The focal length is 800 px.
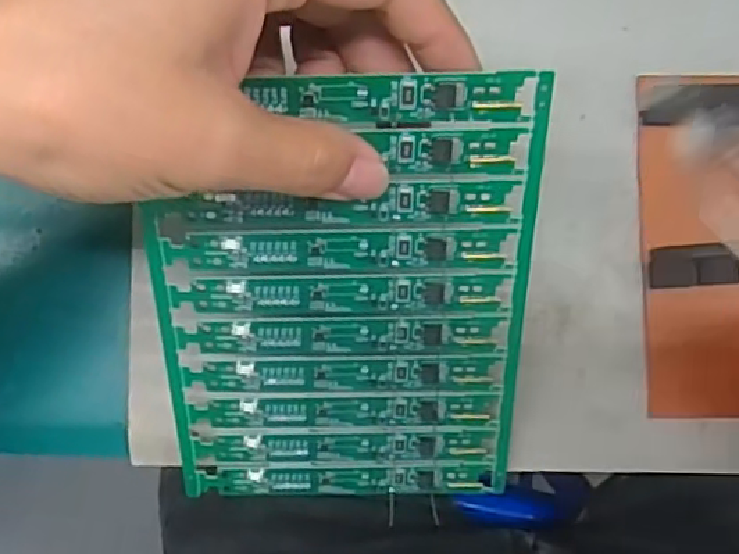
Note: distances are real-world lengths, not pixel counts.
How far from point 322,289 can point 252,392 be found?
5.0cm

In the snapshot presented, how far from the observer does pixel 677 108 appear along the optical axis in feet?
1.03

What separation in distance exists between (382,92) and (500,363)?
0.11m

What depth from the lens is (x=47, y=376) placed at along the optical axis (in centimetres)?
33.8

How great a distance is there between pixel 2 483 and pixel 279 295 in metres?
0.98

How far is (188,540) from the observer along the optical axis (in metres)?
0.52

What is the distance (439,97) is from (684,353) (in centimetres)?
14.8

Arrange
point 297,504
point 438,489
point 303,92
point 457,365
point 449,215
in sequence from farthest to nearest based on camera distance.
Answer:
point 297,504
point 438,489
point 457,365
point 449,215
point 303,92

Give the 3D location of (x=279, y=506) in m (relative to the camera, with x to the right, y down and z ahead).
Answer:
(-0.055, 0.140, 0.493)

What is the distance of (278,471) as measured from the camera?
30.5 centimetres

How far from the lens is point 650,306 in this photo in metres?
0.31

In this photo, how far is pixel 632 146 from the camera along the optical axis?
0.32 m

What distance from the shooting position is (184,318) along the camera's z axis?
10.53 inches

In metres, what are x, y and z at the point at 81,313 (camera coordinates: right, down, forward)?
(-0.126, 0.016, 0.348)

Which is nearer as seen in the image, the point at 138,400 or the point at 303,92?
the point at 303,92

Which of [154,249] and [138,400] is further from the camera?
[138,400]

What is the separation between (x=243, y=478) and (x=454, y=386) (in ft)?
0.29

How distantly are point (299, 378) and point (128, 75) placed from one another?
139mm

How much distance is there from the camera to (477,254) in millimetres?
255

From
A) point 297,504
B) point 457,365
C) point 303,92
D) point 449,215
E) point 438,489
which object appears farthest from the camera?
point 297,504

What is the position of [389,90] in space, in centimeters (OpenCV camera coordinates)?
(0.6, -5.2, 22.4)

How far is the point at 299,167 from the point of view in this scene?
0.20 metres

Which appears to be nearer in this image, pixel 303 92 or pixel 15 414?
pixel 303 92
